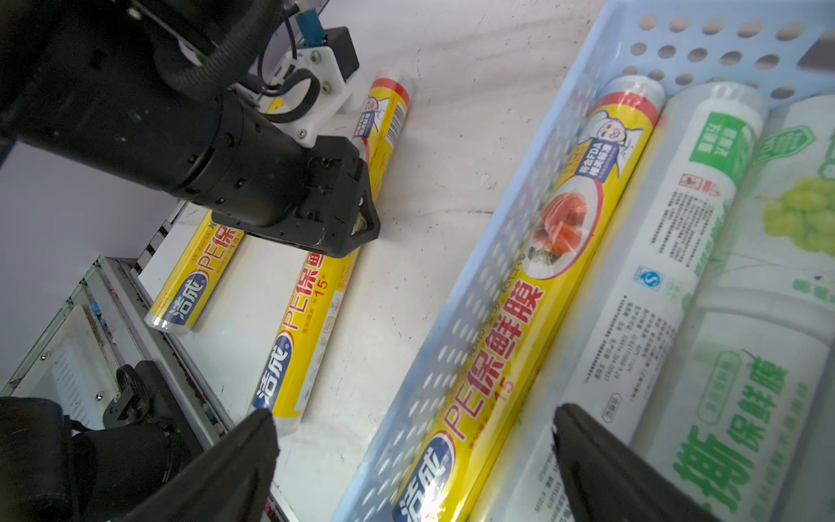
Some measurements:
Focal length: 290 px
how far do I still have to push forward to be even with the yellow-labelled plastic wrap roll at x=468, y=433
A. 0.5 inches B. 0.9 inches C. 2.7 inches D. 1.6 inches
D
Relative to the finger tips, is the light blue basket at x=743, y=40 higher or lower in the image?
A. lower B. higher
B
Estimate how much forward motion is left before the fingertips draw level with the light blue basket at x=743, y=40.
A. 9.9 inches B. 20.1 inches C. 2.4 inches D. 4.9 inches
D
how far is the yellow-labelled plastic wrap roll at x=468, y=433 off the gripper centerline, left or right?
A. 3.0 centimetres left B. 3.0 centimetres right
B
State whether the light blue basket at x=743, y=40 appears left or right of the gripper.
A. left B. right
B
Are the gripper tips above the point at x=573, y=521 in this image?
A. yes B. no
A
